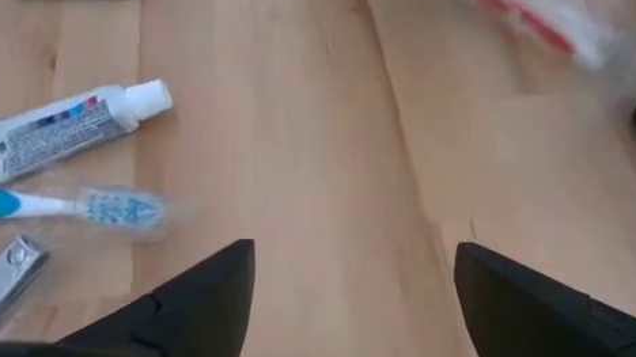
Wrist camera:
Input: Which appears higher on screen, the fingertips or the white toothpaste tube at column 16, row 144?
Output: the white toothpaste tube at column 16, row 144
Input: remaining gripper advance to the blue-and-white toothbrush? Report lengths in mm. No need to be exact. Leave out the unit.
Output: 81
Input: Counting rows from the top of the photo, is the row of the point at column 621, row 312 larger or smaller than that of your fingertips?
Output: larger
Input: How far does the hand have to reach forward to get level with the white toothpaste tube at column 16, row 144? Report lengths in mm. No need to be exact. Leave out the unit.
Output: 110
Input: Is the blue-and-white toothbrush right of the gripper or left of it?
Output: left
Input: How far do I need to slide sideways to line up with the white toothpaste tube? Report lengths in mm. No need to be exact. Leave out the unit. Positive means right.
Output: -159
